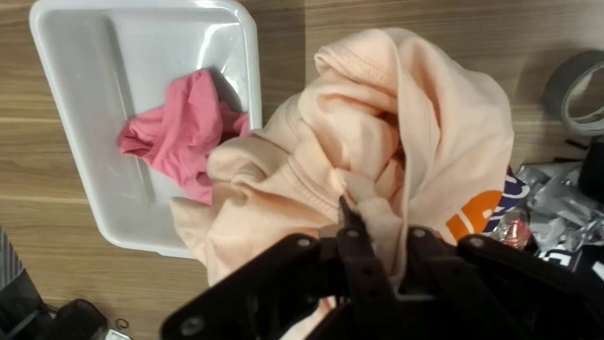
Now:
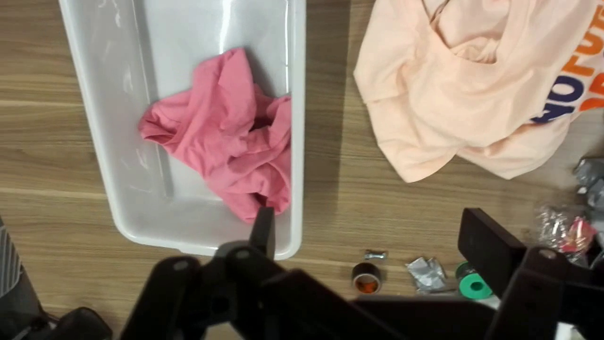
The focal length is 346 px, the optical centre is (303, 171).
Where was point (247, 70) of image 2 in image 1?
[212, 90]
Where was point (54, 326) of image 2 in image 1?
[54, 315]
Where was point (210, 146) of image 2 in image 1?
[184, 158]
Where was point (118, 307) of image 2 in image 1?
[111, 298]
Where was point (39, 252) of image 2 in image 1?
[36, 251]
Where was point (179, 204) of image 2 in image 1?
[159, 210]
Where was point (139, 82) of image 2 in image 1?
[116, 100]
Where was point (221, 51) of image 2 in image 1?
[189, 72]
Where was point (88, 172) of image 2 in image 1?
[76, 180]
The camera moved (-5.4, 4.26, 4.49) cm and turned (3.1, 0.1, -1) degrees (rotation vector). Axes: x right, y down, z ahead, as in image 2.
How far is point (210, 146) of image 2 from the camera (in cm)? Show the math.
Same point in image 1: (184, 158)
Lens distortion: small
Corrected for the turn = (184, 158) rotated by (-3.1, -0.1, 1) degrees = (183, 175)
Shift in y = 175 - 146 = 29 px
Pixels from centre = 175 - 171 = 4 px
Depth = (focal length * move down - pixels from centre * move ahead) / shift = (346 * 4.26 - 4 * 4.49) / 29 = (1473.96 - 17.96) / 29 = 1456 / 29 = 50.2 cm
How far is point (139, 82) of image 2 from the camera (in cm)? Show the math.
Same point in image 1: (116, 100)
Lens distortion: small
Corrected for the turn = (116, 100) rotated by (-3.1, -0.1, 1) degrees = (118, 116)
Shift in y = 116 - 82 = 34 px
Pixels from centre = 116 - 171 = -55 px
Depth = (focal length * move down - pixels from centre * move ahead) / shift = (346 * 4.26 - (-55) * 4.49) / 34 = (1473.96 - (-246.95)) / 34 = 1720.91 / 34 = 50.6 cm
